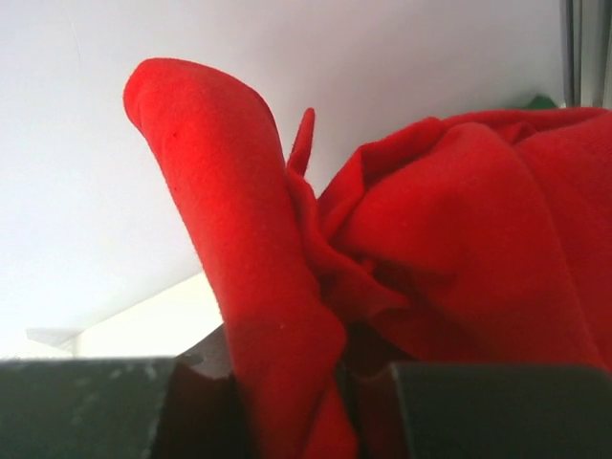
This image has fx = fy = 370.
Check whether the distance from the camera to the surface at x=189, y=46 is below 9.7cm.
no
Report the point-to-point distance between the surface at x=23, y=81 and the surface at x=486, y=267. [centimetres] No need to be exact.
29
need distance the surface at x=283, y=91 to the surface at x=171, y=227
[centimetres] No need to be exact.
24
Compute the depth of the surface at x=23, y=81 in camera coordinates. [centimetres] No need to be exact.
24
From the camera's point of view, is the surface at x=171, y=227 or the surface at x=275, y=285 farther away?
surface at x=171, y=227
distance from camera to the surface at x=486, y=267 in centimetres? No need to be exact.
11
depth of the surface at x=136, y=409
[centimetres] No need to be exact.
3
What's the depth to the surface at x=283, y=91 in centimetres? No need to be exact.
29
